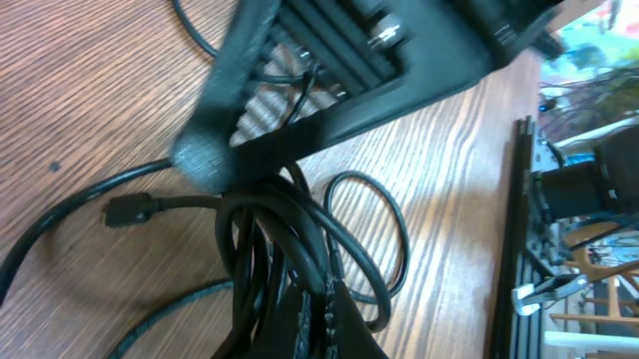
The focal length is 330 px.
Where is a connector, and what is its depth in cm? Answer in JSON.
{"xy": [130, 209], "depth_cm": 16.5}
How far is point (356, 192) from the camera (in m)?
0.270
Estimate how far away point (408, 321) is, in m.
0.263
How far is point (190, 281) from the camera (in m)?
0.179
